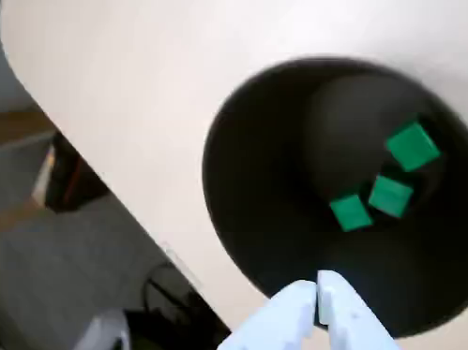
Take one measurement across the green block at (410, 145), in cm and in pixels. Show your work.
Actual span ≈ 2.2 cm
Opposite edges: (401, 131), (423, 164)
Apparent span = √((423 − 401)² + (164 − 131)²) = 40 px
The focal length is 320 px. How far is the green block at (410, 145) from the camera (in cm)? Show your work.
Depth = focal length × actual span / apparent span = 320 × 2.2 / 40 = 17.6 cm
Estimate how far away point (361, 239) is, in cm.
22.5
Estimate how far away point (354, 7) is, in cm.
19.9
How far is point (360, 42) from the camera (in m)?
0.203
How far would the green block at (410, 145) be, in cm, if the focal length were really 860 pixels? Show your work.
Depth = focal length × actual span / apparent span = 860 × 2.2 / 40 = 47.3 cm
